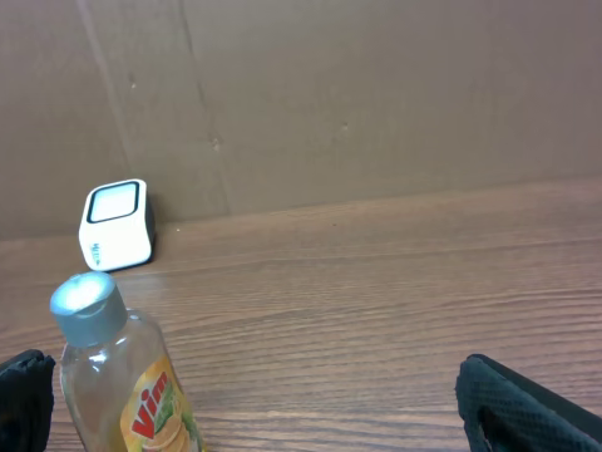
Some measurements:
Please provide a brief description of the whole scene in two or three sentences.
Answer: A brown surface with visible grain holds a transparent bottle with a pale blue cap and a colourful label, and a small white device stands behind it on the left. A plain brownish panel forms the background, and the right side of the surface is largely empty. Dark gripper parts are visible at the lower left and lower right edges of the photo.
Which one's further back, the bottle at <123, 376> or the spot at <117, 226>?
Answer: The spot at <117, 226>
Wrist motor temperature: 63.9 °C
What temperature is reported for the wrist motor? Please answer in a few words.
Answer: 63.9 °C
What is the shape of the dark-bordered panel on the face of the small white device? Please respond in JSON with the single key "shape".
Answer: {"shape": "rounded rectangle"}
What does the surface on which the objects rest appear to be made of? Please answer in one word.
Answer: Wood
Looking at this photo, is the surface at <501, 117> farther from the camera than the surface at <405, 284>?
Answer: Yes
